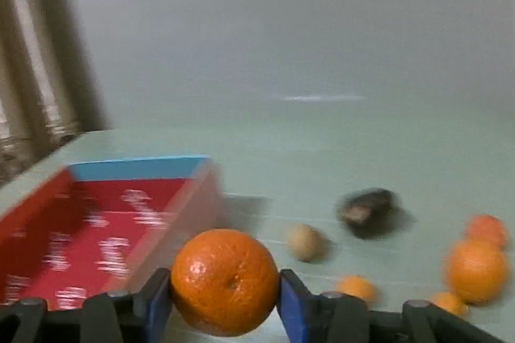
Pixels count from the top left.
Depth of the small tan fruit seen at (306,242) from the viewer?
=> 26 cm
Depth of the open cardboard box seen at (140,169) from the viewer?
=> 36 cm
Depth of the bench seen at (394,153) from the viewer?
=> 39 cm
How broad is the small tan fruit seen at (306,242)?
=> 3 cm
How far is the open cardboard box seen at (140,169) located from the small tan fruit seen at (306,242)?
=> 18 cm
